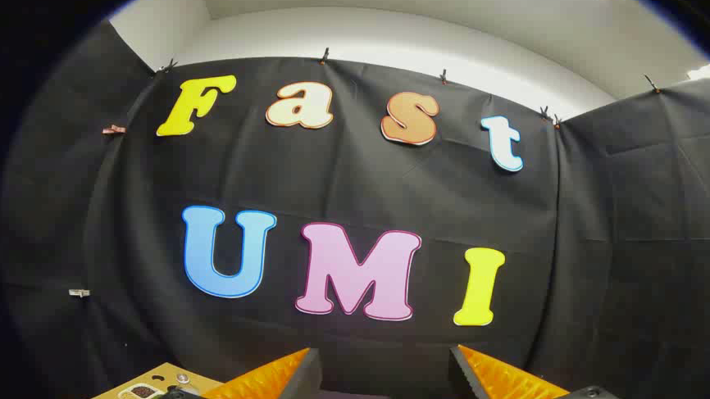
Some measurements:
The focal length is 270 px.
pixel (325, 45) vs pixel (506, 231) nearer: pixel (506, 231)
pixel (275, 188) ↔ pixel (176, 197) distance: 36 cm
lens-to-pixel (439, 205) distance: 82 cm
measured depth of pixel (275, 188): 80 cm
